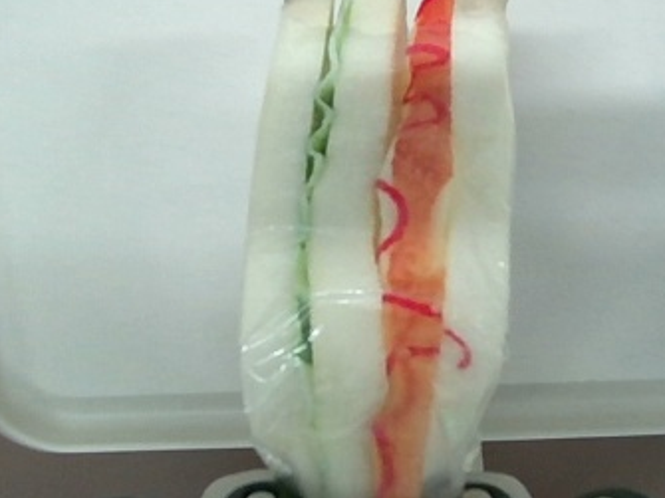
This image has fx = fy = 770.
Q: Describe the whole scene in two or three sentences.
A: A white-bread sandwich in clear plastic wrap is seen over a pale tray with a raised rim. One filling is thin, green and leafy, and the other is orange with thin red strands. Parts of a gripper show along the bottom edge.
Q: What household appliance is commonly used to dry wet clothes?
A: A tumble dryer
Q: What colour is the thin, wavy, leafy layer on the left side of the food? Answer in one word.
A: Green
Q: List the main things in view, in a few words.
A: Wrapped sandwich, pale tray, gripper parts
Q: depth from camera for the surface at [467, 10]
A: About 5.8 in.
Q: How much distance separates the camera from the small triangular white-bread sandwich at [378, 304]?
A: Estimated at 4.9 in.
